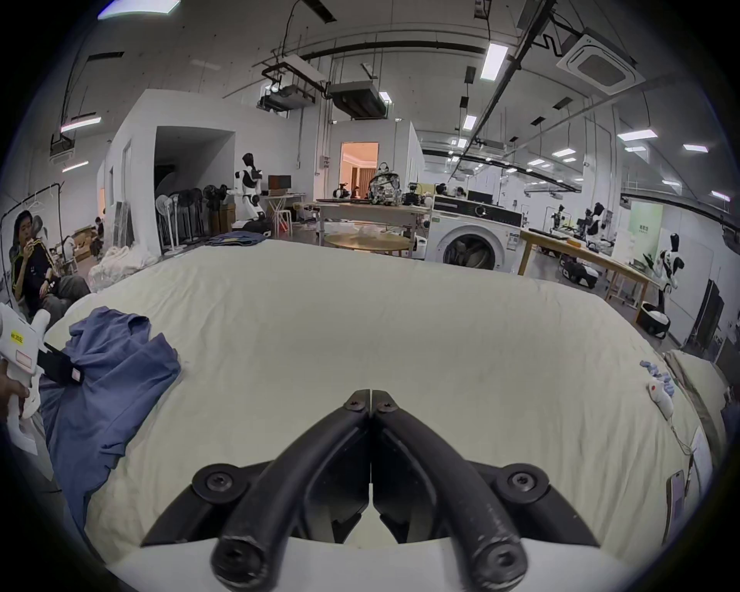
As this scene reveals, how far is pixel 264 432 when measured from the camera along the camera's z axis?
21.2 cm

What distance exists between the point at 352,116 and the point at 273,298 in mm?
6569

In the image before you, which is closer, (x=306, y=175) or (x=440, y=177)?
(x=306, y=175)

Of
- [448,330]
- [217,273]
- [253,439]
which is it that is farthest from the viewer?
[217,273]

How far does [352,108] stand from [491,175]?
510.5cm

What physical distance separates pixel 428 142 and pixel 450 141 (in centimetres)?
82.5

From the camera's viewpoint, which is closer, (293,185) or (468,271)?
(468,271)

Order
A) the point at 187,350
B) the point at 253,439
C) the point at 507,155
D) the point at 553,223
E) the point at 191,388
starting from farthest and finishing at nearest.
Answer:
the point at 507,155
the point at 553,223
the point at 187,350
the point at 191,388
the point at 253,439

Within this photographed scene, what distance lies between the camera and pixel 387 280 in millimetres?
656

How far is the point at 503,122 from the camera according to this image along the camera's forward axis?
5173 mm

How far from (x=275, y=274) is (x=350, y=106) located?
572.7 centimetres

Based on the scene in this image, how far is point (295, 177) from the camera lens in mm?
5360

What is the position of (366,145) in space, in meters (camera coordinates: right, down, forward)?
(-0.104, -4.408, 5.470)

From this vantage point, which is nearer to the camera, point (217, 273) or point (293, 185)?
point (217, 273)

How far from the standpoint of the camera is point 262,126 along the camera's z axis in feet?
12.84

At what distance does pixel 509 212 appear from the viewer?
110.6 cm

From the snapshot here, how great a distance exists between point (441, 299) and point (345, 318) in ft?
0.87

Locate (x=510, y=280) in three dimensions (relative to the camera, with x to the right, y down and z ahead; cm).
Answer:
(55.2, -6.4, 75.0)

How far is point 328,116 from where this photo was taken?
4.91 meters

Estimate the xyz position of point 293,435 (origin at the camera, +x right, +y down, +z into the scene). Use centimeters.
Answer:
(-9.0, 16.5, 21.6)

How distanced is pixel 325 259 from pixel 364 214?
2.638 feet

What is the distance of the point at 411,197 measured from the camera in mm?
2495

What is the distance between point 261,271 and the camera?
0.63 meters
